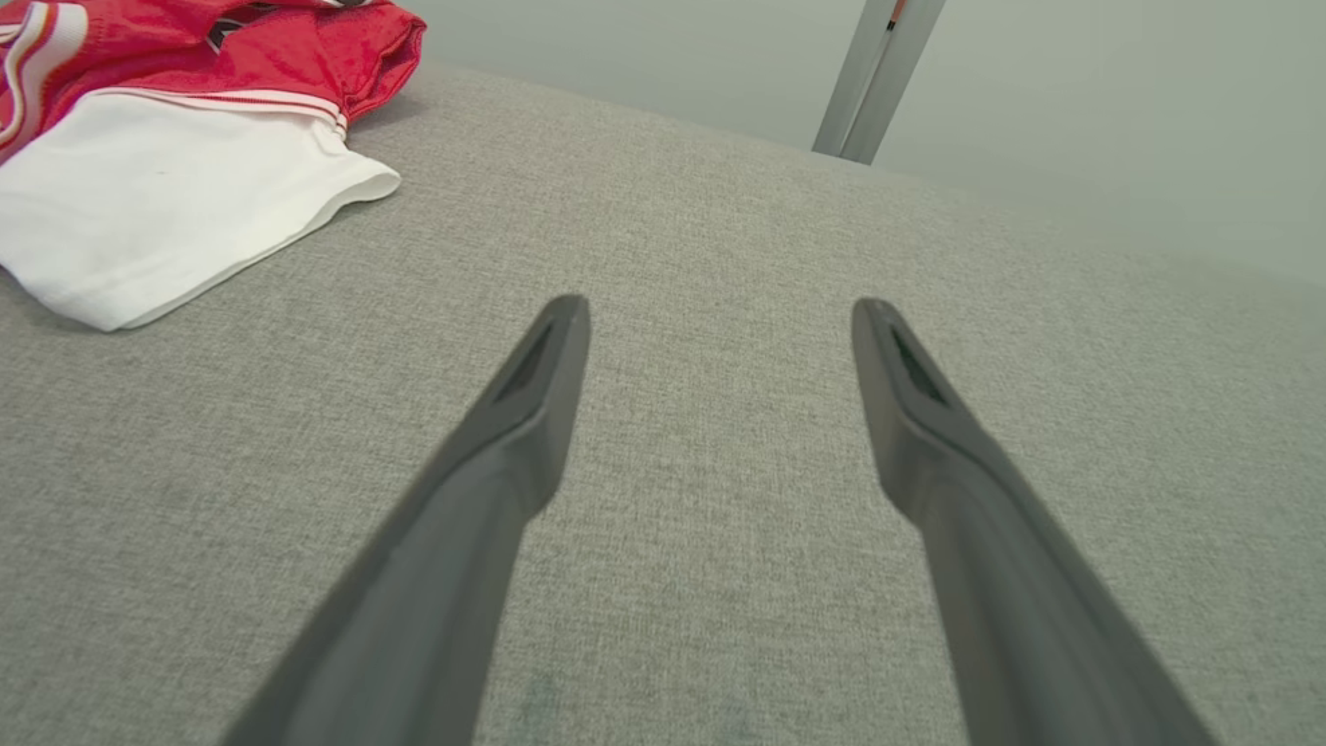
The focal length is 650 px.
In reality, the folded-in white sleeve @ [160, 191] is 12.1 cm wide.
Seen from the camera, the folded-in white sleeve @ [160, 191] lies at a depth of 23.0 cm.
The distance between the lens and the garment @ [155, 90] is 25.8 cm.
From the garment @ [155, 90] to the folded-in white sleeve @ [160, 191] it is 6.0 cm.
